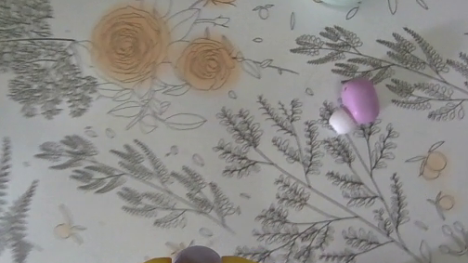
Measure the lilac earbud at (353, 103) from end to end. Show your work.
True span ≈ 2.0 cm
Edge pixels: (333, 113), (376, 94)
Span in the image = √((376 - 333)² + (113 - 94)²) = 47 px
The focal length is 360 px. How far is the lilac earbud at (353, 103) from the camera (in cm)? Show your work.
Depth = focal length × true span / span in the image = 360 × 2.0 / 47 = 15.3 cm
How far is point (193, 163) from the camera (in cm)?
18.5
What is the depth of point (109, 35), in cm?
18.8
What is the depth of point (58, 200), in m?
0.192
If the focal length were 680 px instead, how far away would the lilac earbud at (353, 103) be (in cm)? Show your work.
Depth = focal length × true span / span in the image = 680 × 2.0 / 47 = 28.9 cm
